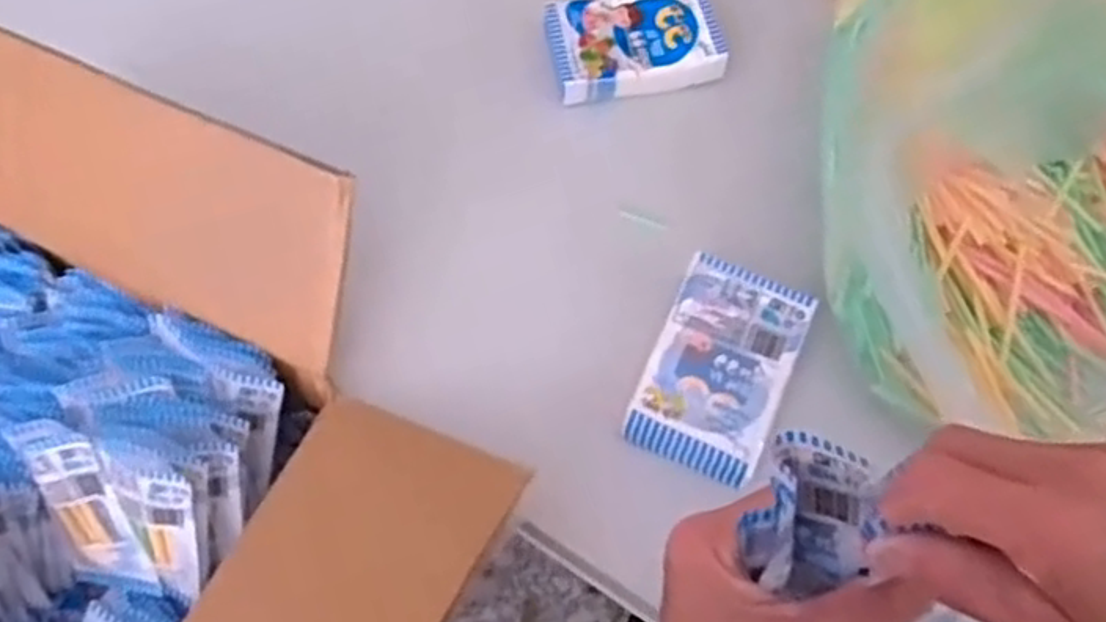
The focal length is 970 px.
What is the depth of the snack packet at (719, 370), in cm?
50.0
